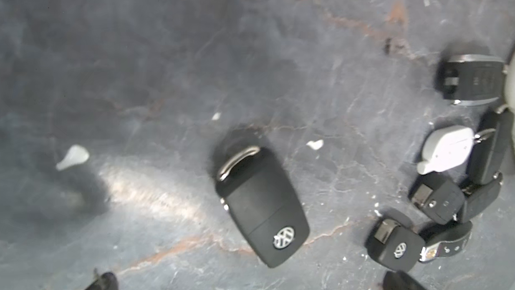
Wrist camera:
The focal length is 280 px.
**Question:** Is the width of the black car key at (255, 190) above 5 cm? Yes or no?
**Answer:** no

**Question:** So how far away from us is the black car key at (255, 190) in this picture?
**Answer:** The depth is 12.7 cm.

